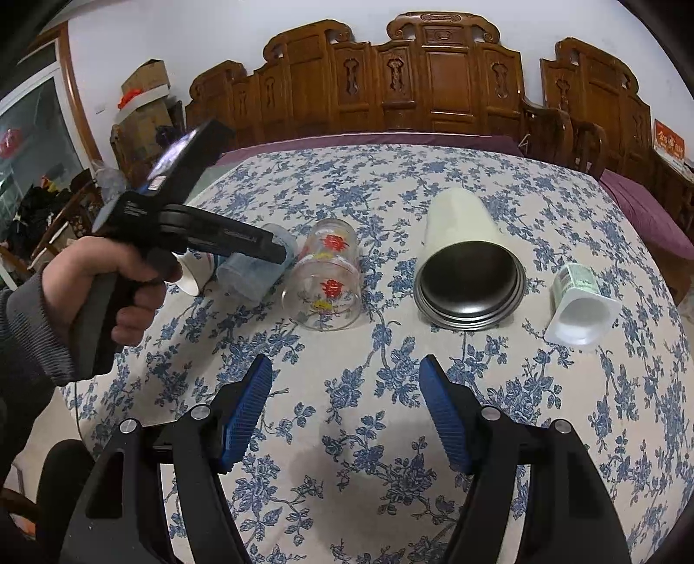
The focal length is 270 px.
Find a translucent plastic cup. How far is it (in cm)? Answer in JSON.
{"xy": [321, 296], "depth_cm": 26.7}
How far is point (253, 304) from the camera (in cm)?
28.1
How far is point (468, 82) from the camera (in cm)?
81.2
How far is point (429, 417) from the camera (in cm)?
17.2
